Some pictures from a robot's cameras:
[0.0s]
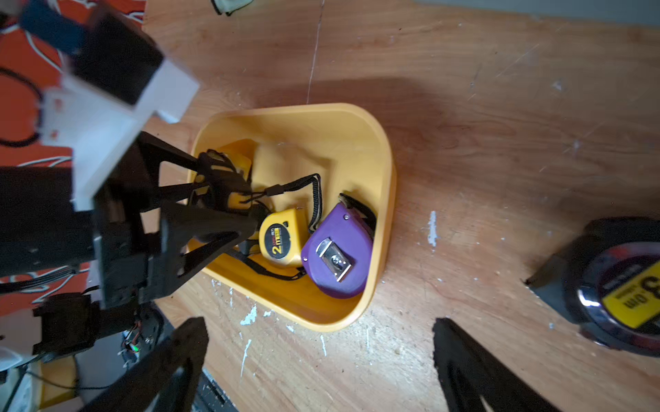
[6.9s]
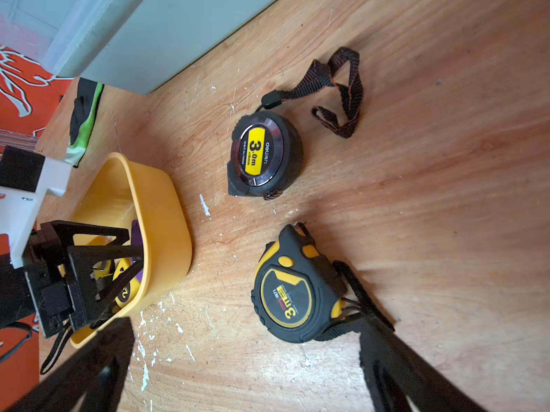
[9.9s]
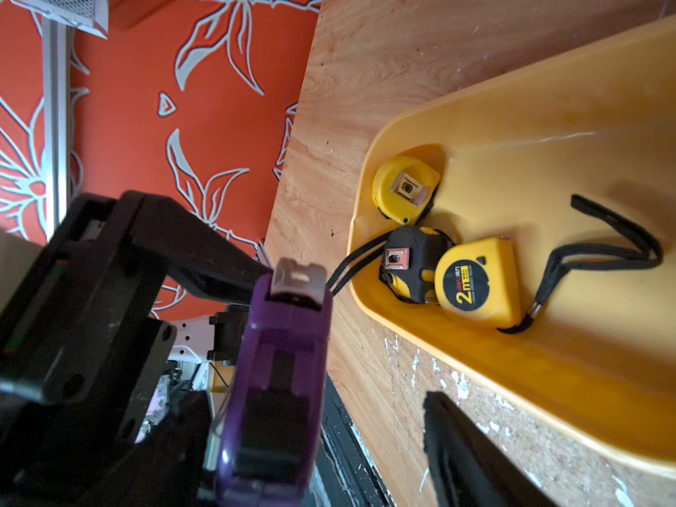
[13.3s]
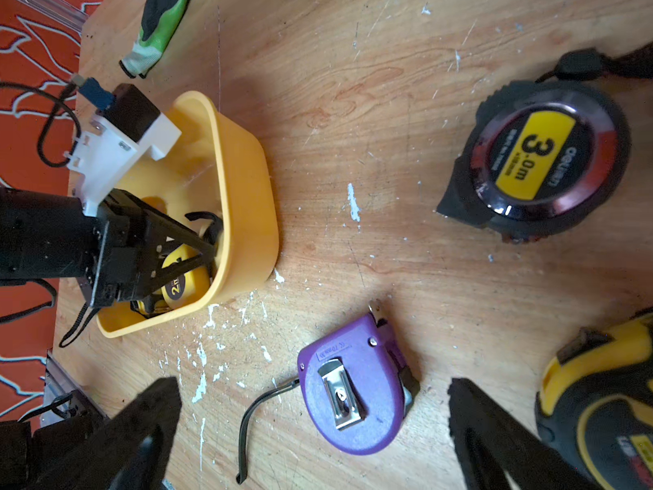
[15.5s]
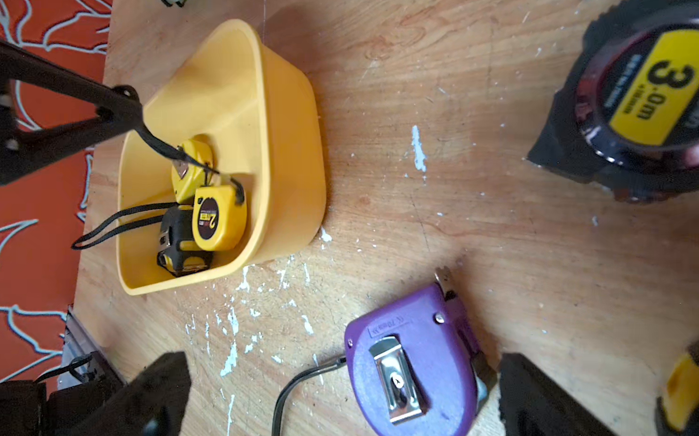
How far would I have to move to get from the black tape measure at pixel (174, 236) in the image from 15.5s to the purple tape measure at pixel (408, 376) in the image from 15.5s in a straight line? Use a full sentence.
Between the black tape measure at pixel (174, 236) in the image from 15.5s and the purple tape measure at pixel (408, 376) in the image from 15.5s, the distance is 24.8 centimeters.

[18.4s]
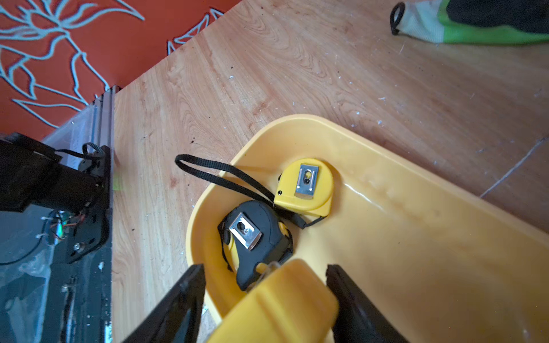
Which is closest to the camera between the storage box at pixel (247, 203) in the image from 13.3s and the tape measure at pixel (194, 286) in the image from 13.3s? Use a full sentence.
From the camera's viewpoint, the closer of the storage box at pixel (247, 203) in the image from 13.3s and the tape measure at pixel (194, 286) in the image from 13.3s is the storage box.

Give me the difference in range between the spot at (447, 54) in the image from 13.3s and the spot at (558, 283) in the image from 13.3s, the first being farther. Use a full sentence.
Measured from the camera, the spot at (447, 54) in the image from 13.3s sits behind the spot at (558, 283) in the image from 13.3s by 3.3 centimeters.

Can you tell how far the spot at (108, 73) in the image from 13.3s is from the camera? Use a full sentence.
Seen from the camera, the spot at (108, 73) in the image from 13.3s lies at a depth of 50.0 centimeters.

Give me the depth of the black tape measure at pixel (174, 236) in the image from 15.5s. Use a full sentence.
The distance from the camera to the black tape measure at pixel (174, 236) in the image from 15.5s is 30.0 centimeters.

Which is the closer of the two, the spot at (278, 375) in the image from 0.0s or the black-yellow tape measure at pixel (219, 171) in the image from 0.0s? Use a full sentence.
Weighing the spot at (278, 375) in the image from 0.0s against the black-yellow tape measure at pixel (219, 171) in the image from 0.0s for camera distance, the nearer is the black-yellow tape measure at pixel (219, 171) in the image from 0.0s.

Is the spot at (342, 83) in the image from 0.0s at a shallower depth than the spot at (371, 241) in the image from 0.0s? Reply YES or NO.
NO.

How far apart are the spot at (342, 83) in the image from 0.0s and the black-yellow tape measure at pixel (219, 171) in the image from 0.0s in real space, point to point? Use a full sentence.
Measured point to point, the spot at (342, 83) in the image from 0.0s and the black-yellow tape measure at pixel (219, 171) in the image from 0.0s are 15.7 centimeters apart.

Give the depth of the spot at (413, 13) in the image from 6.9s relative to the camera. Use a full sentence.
Seen from the camera, the spot at (413, 13) in the image from 6.9s lies at a depth of 16.1 centimeters.

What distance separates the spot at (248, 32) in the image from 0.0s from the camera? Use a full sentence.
The camera depth at the spot at (248, 32) in the image from 0.0s is 34.6 centimeters.

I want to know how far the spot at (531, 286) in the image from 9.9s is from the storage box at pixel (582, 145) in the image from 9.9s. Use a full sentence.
The segment joining the spot at (531, 286) in the image from 9.9s and the storage box at pixel (582, 145) in the image from 9.9s has a length of 9.0 centimeters.

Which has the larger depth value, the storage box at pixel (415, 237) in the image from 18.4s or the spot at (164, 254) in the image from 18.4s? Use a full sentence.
Of the storage box at pixel (415, 237) in the image from 18.4s and the spot at (164, 254) in the image from 18.4s, the more distant from the viewpoint is the spot at (164, 254) in the image from 18.4s.

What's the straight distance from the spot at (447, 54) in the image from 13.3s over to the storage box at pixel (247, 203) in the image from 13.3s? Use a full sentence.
The distance separating the spot at (447, 54) in the image from 13.3s and the storage box at pixel (247, 203) in the image from 13.3s is roughly 16.2 centimeters.

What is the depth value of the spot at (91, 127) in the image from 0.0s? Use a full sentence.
The spot at (91, 127) in the image from 0.0s appears at a camera distance of 13.0 centimeters.

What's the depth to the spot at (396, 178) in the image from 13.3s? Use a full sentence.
The depth of the spot at (396, 178) in the image from 13.3s is 18.6 centimeters.

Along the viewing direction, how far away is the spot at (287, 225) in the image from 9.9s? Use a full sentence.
Seen from the camera, the spot at (287, 225) in the image from 9.9s lies at a depth of 60.7 centimeters.

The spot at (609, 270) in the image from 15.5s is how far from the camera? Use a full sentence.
The camera depth at the spot at (609, 270) in the image from 15.5s is 13.4 centimeters.

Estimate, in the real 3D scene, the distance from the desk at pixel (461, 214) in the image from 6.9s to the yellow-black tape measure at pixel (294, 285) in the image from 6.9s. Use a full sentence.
A string stretched from the desk at pixel (461, 214) in the image from 6.9s to the yellow-black tape measure at pixel (294, 285) in the image from 6.9s would measure 10.5 centimeters.

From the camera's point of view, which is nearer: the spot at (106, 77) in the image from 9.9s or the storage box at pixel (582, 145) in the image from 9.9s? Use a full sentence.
Measured from the camera, the closer of the spot at (106, 77) in the image from 9.9s and the storage box at pixel (582, 145) in the image from 9.9s is the storage box at pixel (582, 145) in the image from 9.9s.

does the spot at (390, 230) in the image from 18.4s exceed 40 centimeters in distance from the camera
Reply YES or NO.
NO.

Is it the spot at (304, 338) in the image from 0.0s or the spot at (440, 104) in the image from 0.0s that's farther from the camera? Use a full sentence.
Comparing the spot at (440, 104) in the image from 0.0s and the spot at (304, 338) in the image from 0.0s, the more distant object is the spot at (304, 338) in the image from 0.0s.

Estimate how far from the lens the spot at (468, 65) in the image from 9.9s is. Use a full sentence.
The spot at (468, 65) in the image from 9.9s appears at a camera distance of 26.8 centimeters.

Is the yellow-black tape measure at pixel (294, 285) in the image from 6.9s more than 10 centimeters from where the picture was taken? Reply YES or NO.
YES.

